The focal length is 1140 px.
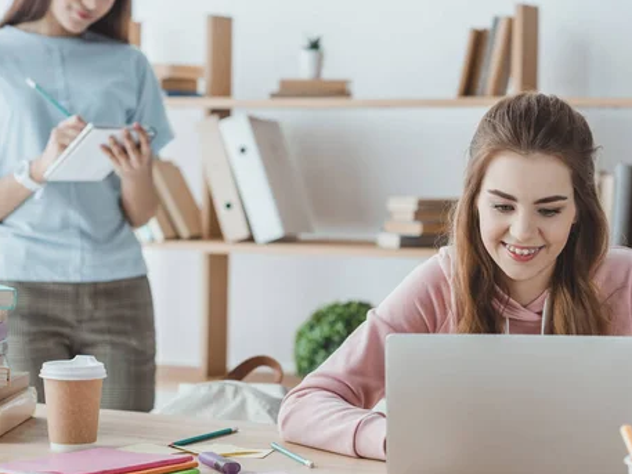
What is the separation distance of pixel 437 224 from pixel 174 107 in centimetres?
89

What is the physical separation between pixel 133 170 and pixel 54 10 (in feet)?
1.19

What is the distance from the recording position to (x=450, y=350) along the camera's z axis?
4.23ft

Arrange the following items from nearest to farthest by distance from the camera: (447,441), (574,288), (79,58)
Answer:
1. (447,441)
2. (574,288)
3. (79,58)

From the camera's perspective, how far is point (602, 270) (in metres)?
1.69

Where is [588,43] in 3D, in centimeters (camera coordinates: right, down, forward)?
(79, -56, 331)

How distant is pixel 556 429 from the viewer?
1.27 m

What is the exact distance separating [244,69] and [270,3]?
228 mm

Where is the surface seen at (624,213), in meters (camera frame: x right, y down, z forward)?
(0.84, -0.06, 3.09)

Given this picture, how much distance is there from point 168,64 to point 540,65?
114 centimetres

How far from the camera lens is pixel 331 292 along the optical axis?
3644 mm

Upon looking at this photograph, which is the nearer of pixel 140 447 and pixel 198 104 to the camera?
pixel 140 447

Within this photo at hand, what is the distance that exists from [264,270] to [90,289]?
4.74 feet

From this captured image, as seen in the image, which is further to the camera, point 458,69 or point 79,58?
point 458,69

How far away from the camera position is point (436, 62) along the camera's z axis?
3.48 meters

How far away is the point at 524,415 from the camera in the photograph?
1275 mm

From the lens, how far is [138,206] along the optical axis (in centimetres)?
239

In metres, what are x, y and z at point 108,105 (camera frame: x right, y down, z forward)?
(-0.44, -0.28, 2.42)

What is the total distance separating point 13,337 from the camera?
2211 mm

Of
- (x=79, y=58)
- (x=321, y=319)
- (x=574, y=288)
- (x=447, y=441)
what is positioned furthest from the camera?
(x=321, y=319)

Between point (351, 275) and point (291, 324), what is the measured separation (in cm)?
26

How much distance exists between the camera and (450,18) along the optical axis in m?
3.46
